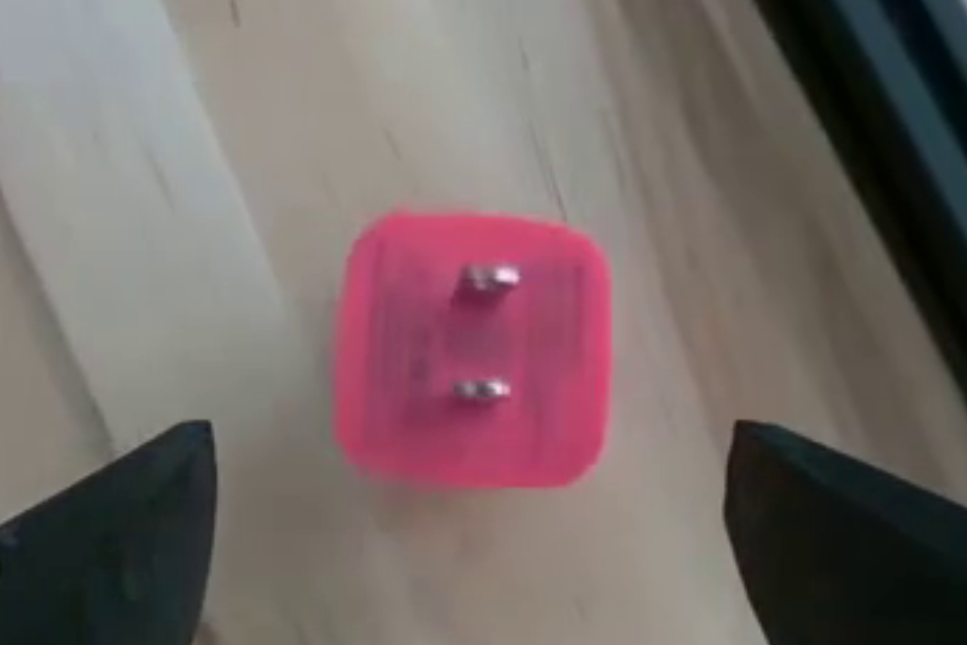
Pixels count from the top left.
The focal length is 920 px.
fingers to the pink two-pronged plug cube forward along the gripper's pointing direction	0.8 cm
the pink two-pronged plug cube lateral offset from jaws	left: 0.3 cm
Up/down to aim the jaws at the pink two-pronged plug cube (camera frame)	up
